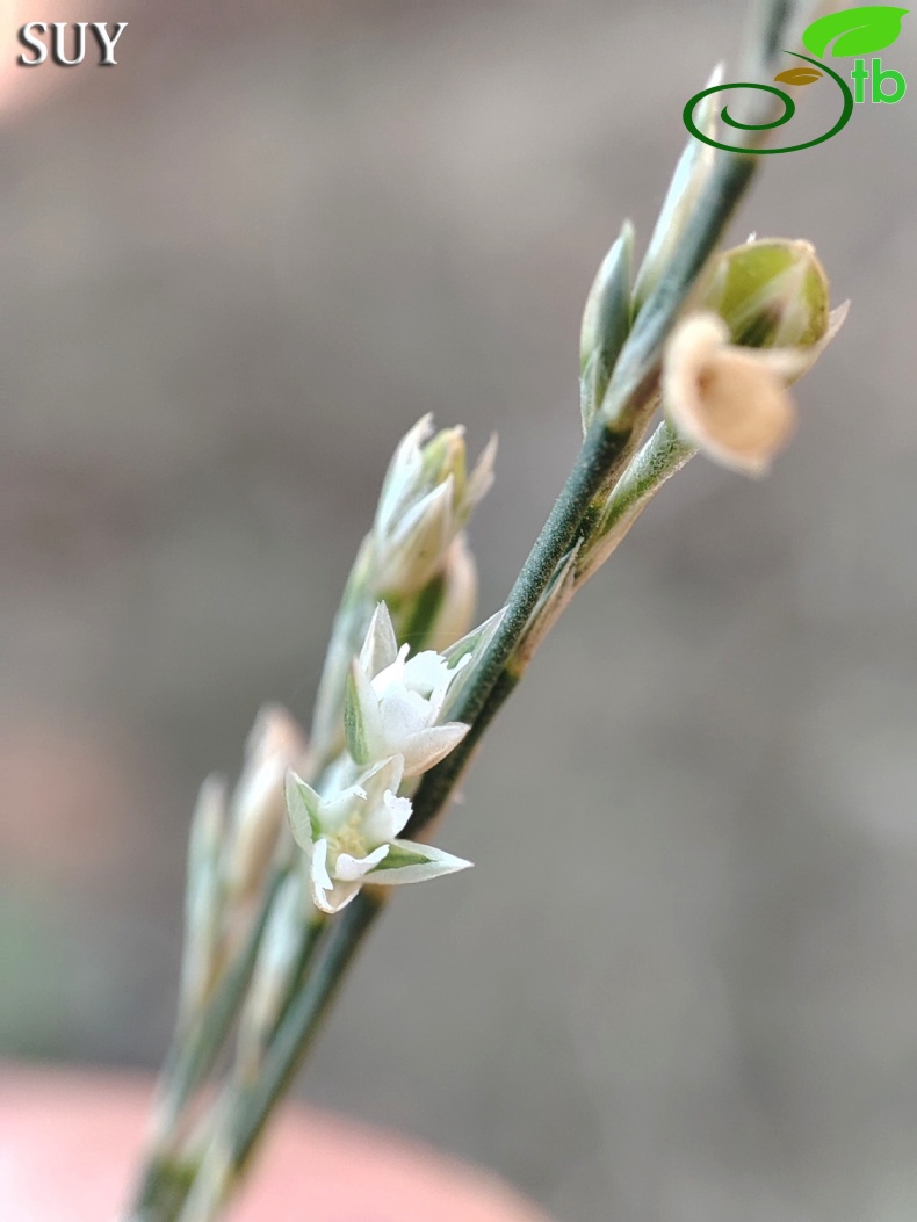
Prompt: So is the white flower cluster further from the camera than 2 cm, would you say? (yes/no)
Response: yes

Prompt: For this image, determine the depth of the white flower located at x=360, y=836. A rough figure will do.
Response: about 3 cm

Prompt: I'd like the distance from the camera to the surface at x=629, y=478. A rough figure will do.
Response: about 3 cm

Prompt: Distance from camera to the surface at x=474, y=686: does it exceed 5 cm? (yes/no)
Response: no

Prompt: I need to know: is the green stem located at x=510, y=631 over 2 cm from the camera? (yes/no)
Response: yes

Prompt: Is the separation between the surface at x=368, y=807 and the camera under 1.4 cm? (yes/no)
Response: no

